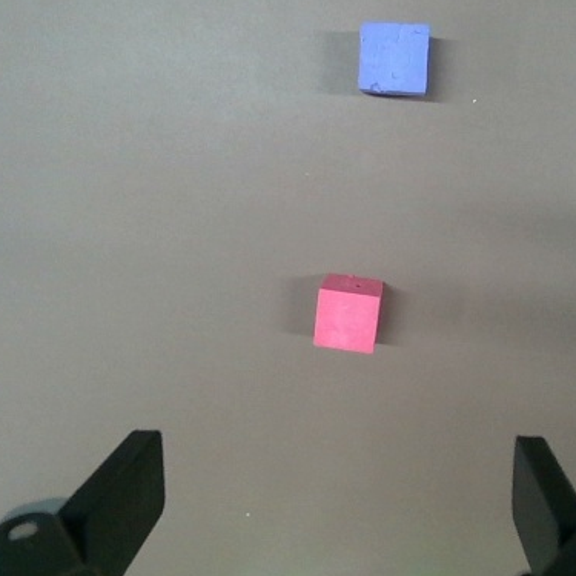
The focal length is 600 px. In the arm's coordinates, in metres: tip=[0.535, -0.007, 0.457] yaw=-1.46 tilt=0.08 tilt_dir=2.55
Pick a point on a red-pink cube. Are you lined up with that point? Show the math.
Red-pink cube: at (349, 300)
Spot straight below the gripper: (390, 237)
Gap right in the picture ≈ -0.039 m
Gap up in the picture ≈ -0.053 m
Picture right, in the arm's axes = (cos(yaw), sin(yaw)) = (cos(-1.46), sin(-1.46)) = (0.111, -0.994)
Picture up, in the arm's axes = (-sin(yaw), cos(yaw)) = (0.994, 0.111)
Move = gap right · picture right + gap up · picture up = -0.039 · (0.111, -0.994) + (-0.053) · (0.994, 0.111) = (-0.057, 0.033) m
Target = tip + move = (0.535, -0.007) + (-0.057, 0.033) = (0.478, 0.026) m
Distance to move = √((-0.057)² + 0.033²) = 0.066 m
Lined up (within 0.02 m)? 0.066 ≥ 0.02, so no
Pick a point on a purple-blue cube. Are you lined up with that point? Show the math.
Purple-blue cube: at (393, 57)
Spot straight below the gripper: (390, 237)
Gap right in the picture ≈ 0.008 m
Gap up in the picture ≈ 0.171 m
Picture right, in the arm's axes = (cos(yaw), sin(yaw)) = (cos(-1.46), sin(-1.46)) = (0.111, -0.994)
Picture up, in the arm's axes = (-sin(yaw), cos(yaw)) = (0.994, 0.111)
Move = gap right · picture right + gap up · picture up = 0.008 · (0.111, -0.994) + 0.171 · (0.994, 0.111) = (0.171, 0.011) m
Target = tip + move = (0.535, -0.007) + (0.171, 0.011) = (0.706, 0.004) m
Distance to move = √(0.171² + 0.011²) = 0.171 m
Lined up (within 0.02 m)? 0.171 ≥ 0.02, so no
